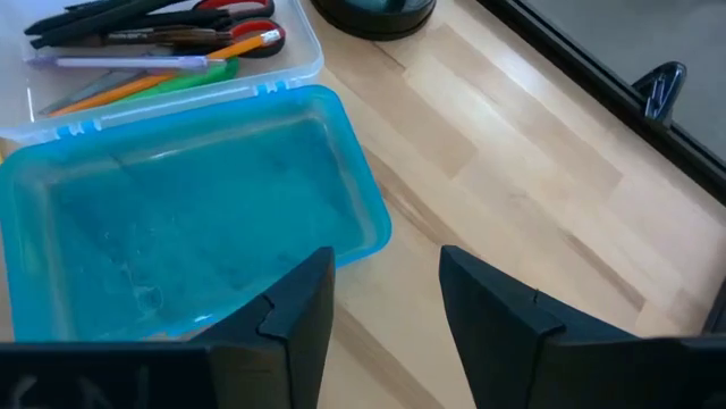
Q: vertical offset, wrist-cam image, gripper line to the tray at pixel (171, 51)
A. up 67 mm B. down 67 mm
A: A. up 67 mm
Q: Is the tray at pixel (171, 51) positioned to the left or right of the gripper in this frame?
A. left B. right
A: A. left
